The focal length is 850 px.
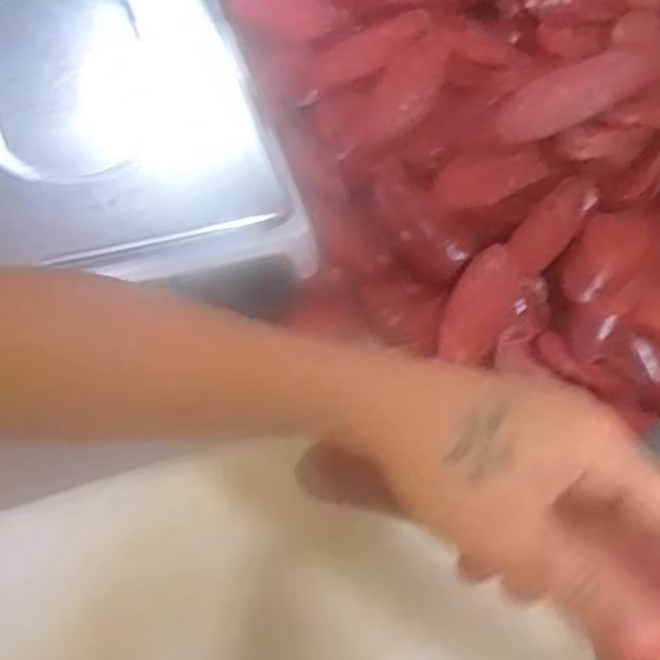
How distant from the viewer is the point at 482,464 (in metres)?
0.277

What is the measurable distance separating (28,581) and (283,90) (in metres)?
0.343

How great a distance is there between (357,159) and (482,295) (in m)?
0.120

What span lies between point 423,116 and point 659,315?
19.4 centimetres

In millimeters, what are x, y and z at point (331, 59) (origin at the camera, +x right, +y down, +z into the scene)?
(1, -187, 574)

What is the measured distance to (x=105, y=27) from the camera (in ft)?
1.951

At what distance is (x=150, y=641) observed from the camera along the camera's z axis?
0.456 m

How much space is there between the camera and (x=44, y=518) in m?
0.469

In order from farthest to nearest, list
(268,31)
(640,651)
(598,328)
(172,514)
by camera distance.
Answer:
(268,31) → (598,328) → (172,514) → (640,651)

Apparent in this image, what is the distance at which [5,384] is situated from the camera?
35.4 centimetres

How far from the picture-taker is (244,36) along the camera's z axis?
0.606m

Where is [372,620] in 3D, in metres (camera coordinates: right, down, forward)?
(0.022, 0.149, 0.461)

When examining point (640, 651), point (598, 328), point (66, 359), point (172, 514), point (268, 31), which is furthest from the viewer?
point (268, 31)

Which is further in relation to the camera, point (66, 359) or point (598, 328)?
point (598, 328)

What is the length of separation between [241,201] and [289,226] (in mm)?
34

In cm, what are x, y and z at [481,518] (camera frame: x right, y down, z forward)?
(4.7, 5.8, 27.5)

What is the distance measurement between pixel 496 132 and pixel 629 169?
0.283 feet

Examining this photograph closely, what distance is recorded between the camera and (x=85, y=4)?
0.607 metres

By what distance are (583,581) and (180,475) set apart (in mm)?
272

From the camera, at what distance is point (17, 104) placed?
21.50 inches

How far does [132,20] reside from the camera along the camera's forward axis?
602 mm

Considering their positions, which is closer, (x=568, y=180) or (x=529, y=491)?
(x=529, y=491)
